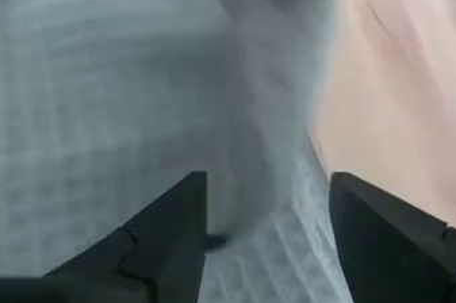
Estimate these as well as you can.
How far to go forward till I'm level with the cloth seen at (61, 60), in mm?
52
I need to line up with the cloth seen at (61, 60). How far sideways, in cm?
6.8 left
